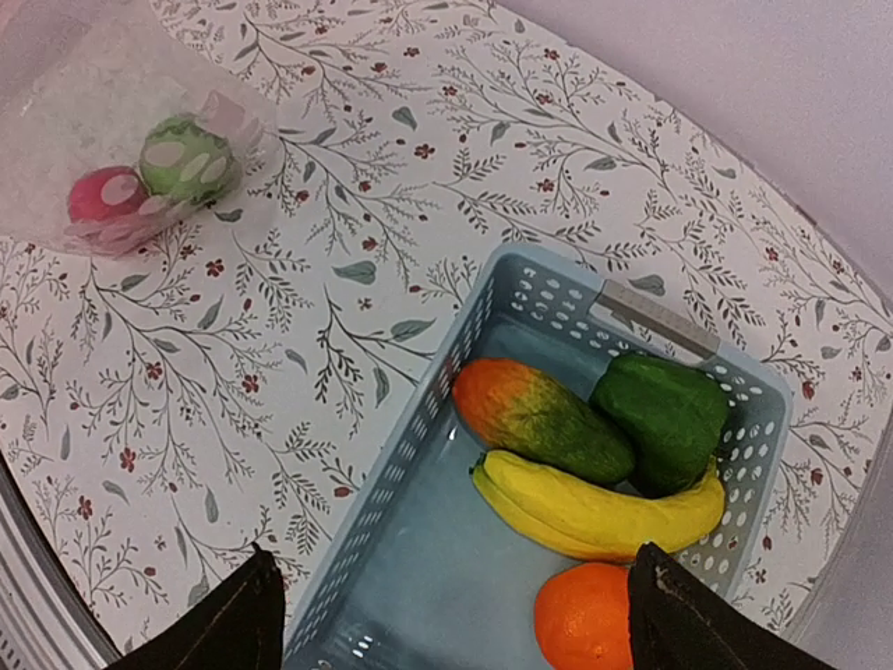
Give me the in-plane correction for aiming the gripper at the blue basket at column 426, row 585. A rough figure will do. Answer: Translate 1 in to the left and 7 in down.
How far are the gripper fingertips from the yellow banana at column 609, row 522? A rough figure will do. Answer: That's about 7 in.
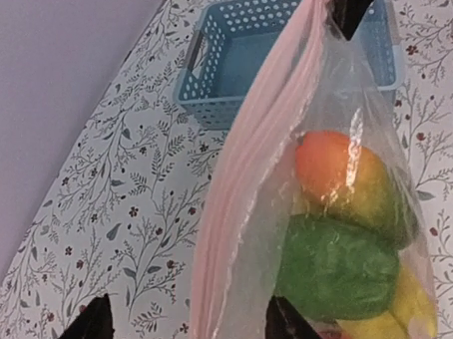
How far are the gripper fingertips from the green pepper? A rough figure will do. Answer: That's about 5 in.
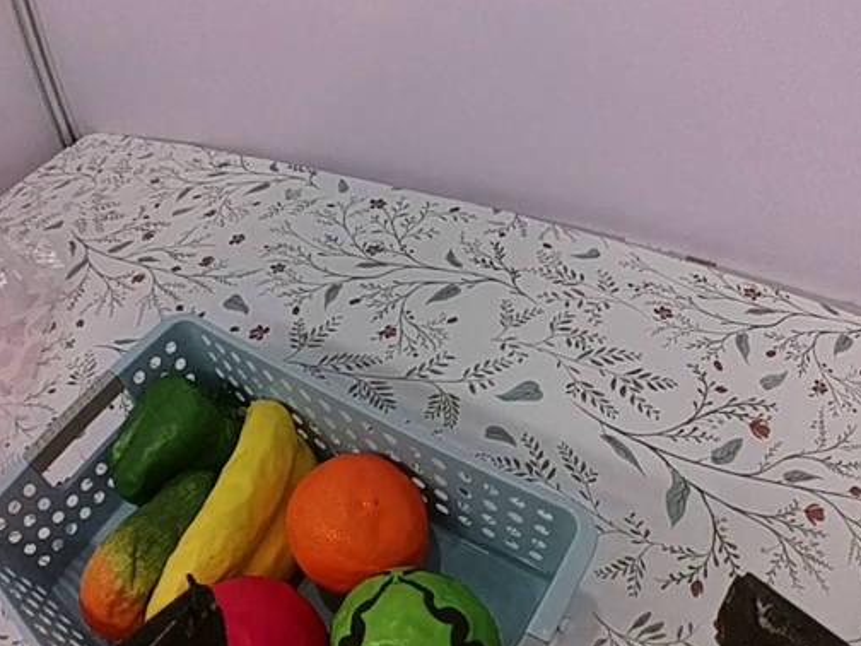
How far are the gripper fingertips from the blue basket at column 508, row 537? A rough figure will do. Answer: That's about 8 in.
